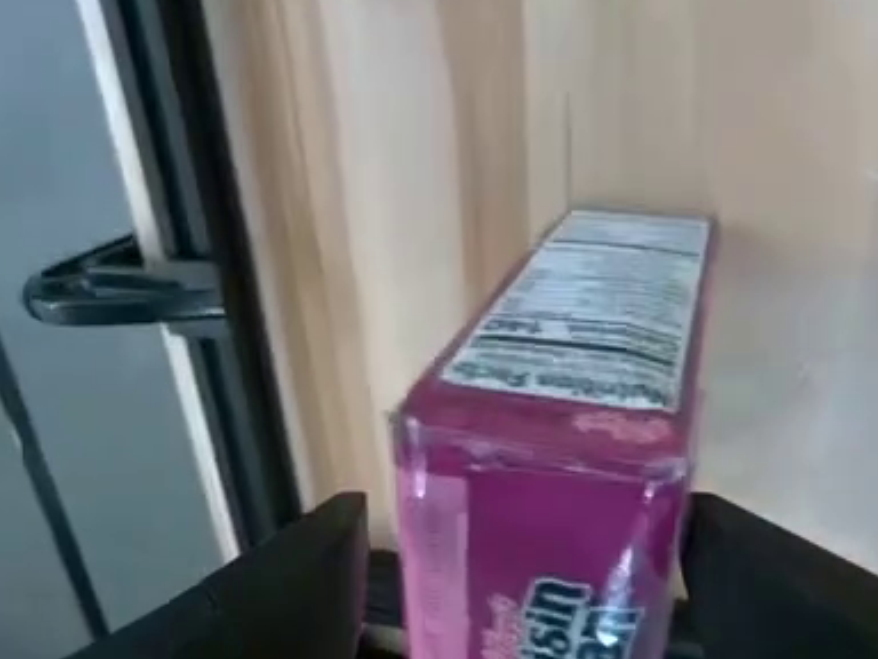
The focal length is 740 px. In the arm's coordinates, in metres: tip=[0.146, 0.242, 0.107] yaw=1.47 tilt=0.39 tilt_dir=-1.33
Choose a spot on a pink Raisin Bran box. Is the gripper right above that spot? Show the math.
Pink Raisin Bran box: pixel (559, 520)
Spot straight below the gripper: (535, 528)
Gap right in the picture ≈ 0.007 m
Gap up in the picture ≈ 0.013 m
Picture right, in the arm's axes = (cos(yaw), sin(yaw)) = (cos(1.47), sin(1.47)) = (0.101, 0.995)
Picture up, in the arm's axes = (-sin(yaw), cos(yaw)) = (-0.995, 0.101)
Move = gap right · picture right + gap up · picture up = 0.007 · (0.101, 0.995) + 0.013 · (-0.995, 0.101) = (-0.012, 0.008) m
Goal = tip + move = (0.146, 0.242) + (-0.012, 0.008) = (0.134, 0.250) m
Length of the move = √((-0.012)² + 0.008²) = 0.014 m
Lined up (within 0.02 m)? 0.014 < 0.02, so yes
